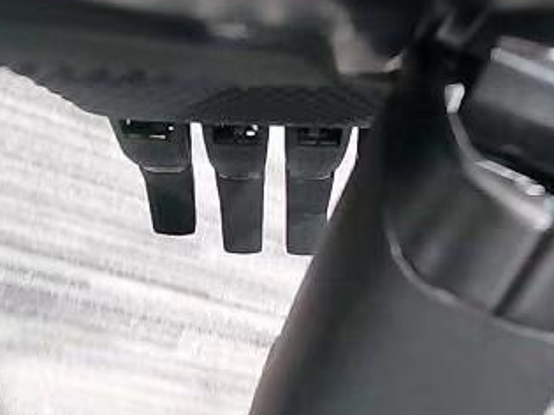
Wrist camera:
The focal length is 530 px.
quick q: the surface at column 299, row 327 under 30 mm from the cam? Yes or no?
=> No
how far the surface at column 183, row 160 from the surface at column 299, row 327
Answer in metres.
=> Straight line: 0.083 m.
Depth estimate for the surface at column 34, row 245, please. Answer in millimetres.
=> The surface at column 34, row 245 sits about 556 mm away.
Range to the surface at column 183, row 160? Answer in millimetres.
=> The camera is 136 mm from the surface at column 183, row 160.
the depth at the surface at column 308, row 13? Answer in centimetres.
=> That's 5.3 cm.
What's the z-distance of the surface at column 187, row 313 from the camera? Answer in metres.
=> I'd estimate 0.589 m.
